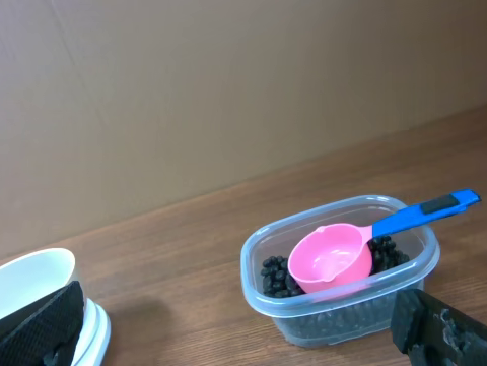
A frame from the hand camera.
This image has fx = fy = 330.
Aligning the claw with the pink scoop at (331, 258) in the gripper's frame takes 8.1cm right and 12.2cm down.
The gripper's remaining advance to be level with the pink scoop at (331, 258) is 17.9cm.
